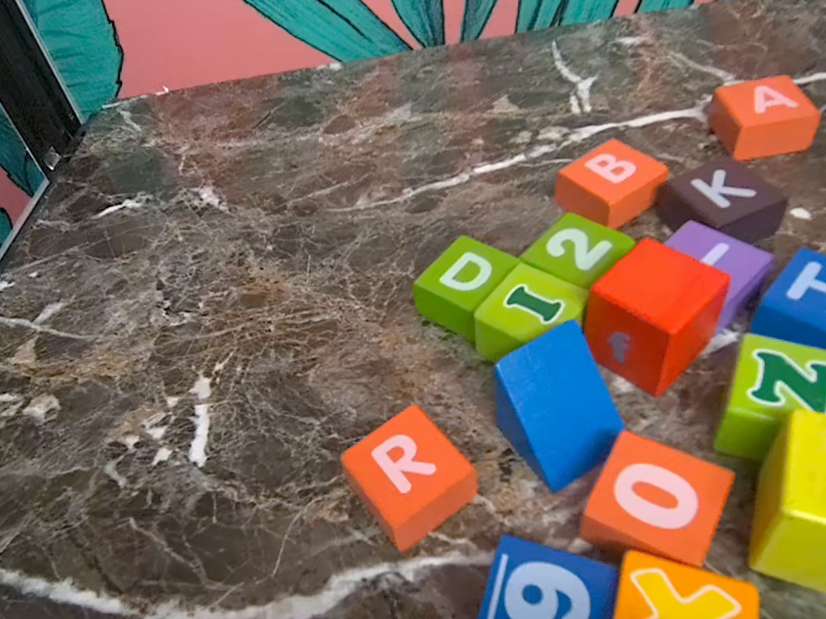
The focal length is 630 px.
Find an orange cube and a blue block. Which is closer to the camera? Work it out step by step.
Orange cube: at (409, 475), depth: about 18.3 cm
Blue block: at (553, 592), depth: about 15.5 cm
Depths: 15.5 < 18.3
Closer to the camera: blue block
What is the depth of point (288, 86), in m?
0.377
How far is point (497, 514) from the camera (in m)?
0.187
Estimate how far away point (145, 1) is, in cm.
39.7
